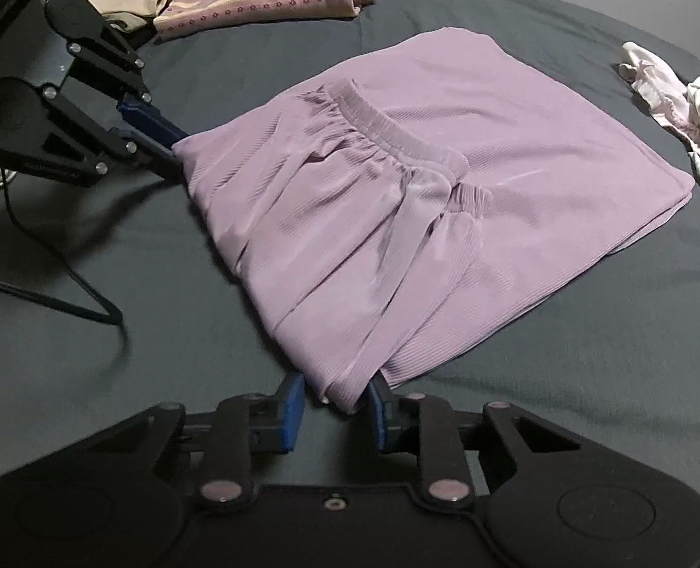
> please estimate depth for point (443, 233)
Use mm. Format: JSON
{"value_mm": 183}
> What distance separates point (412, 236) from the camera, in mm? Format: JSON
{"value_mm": 179}
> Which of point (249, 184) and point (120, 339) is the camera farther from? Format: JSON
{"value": "point (249, 184)"}
